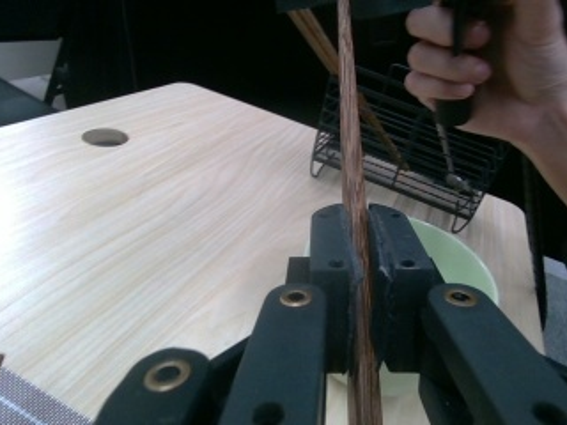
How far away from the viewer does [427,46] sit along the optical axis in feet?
0.755

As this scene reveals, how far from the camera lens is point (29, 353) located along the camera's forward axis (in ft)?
0.810

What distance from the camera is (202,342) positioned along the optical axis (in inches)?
10.63

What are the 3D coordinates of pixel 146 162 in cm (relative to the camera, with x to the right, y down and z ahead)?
(-15.4, -5.7, 45.2)

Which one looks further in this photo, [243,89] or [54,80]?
[243,89]

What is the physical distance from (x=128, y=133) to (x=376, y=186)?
32.2cm

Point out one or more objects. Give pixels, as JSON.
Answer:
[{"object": "chopstick", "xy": [351, 177]}]

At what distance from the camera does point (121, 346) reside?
10.20 inches

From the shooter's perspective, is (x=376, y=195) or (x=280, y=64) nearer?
(x=376, y=195)

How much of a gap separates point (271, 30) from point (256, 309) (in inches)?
41.17

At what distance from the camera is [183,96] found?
638 millimetres

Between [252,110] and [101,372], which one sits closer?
[101,372]

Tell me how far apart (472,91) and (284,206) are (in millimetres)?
239

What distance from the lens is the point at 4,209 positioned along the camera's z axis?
347mm

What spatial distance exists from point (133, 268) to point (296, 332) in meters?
0.285

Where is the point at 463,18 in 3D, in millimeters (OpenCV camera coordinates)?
(98, -106, 200)

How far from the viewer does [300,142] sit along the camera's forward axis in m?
0.576

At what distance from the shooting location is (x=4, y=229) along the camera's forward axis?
0.329 metres
